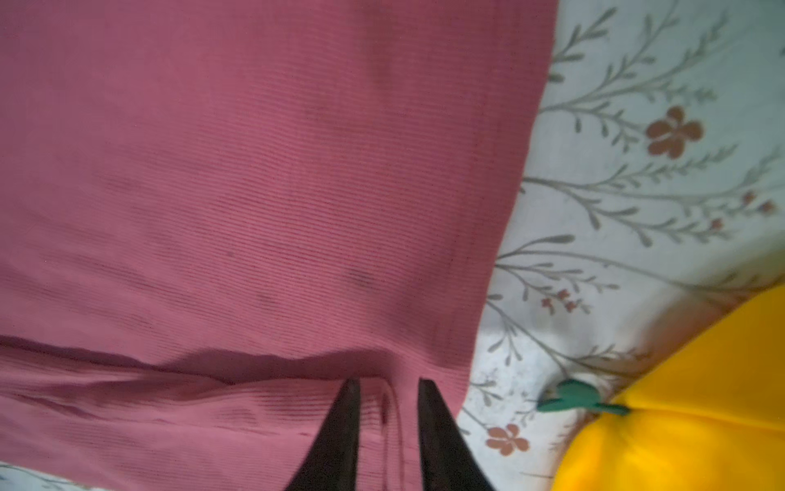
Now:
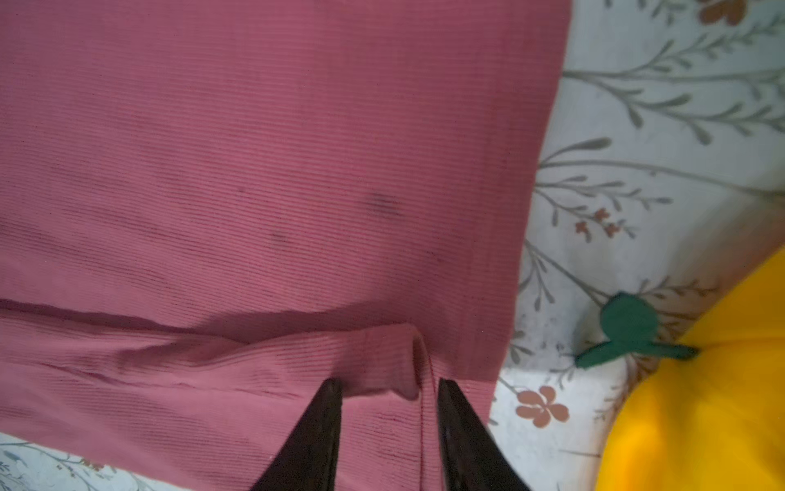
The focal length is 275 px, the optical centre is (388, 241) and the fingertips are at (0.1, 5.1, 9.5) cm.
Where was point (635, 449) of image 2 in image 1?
[579, 478]
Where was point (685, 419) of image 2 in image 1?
[616, 463]
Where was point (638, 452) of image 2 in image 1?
[581, 480]
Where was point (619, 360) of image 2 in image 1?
[570, 410]
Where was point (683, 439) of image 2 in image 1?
[614, 477]
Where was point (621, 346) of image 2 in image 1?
[571, 403]
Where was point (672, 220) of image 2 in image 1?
[618, 302]
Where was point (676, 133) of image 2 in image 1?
[625, 236]
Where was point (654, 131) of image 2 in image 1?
[608, 233]
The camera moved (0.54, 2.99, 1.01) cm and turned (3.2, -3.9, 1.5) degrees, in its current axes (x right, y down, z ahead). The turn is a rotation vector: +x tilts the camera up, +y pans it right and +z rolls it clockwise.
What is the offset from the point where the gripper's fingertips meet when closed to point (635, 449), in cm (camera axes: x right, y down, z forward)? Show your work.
Same point in image 1: (579, 478)
Lens distortion: small, but non-square pixels can throw off triangulation
Depth by eye ~ 9.3 cm
Right of the camera ~ 8.4 cm
Down from the camera ~ 6.6 cm
From the fingertips = (right, down, depth) - fingertips = (8.4, 6.6, 9.3) - (0.1, 5.1, 9.5) = (8.3, 1.5, -0.2) cm
Is that point where the fingertips would close? no
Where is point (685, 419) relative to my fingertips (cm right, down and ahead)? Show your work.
Same point in image 1: (616, 463)
Lens distortion: small, but non-square pixels can throw off triangulation
Depth by eye ~ 7.9 cm
Right of the camera ~ 8.6 cm
Down from the camera ~ 4.8 cm
From the fingertips = (right, down, depth) - fingertips = (8.6, 4.8, 7.9) - (0.1, 5.1, 9.5) = (8.5, -0.3, -1.6) cm
Is that point where the fingertips would close? no
